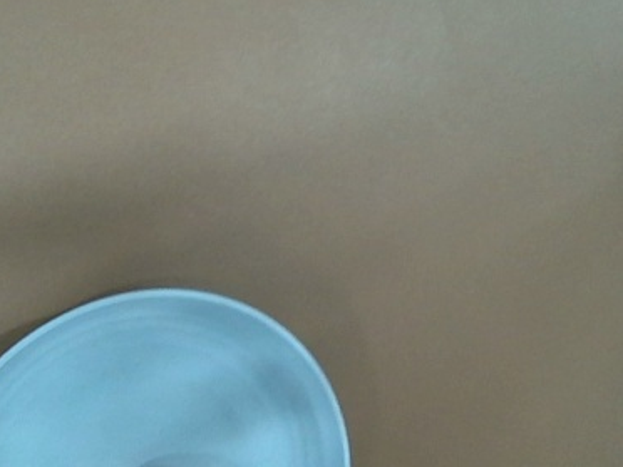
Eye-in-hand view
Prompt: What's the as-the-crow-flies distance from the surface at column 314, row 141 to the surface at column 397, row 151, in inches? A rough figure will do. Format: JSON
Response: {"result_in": 2}

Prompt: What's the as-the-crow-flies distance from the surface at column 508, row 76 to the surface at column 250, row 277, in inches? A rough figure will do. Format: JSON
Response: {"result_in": 8}

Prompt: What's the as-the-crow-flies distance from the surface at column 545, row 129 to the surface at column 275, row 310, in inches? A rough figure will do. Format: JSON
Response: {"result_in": 9}

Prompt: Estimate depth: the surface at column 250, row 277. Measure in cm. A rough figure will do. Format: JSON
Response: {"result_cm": 33}

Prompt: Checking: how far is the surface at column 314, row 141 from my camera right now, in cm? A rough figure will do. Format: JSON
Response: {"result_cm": 34}

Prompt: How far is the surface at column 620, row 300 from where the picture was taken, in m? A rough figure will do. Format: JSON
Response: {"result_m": 0.46}

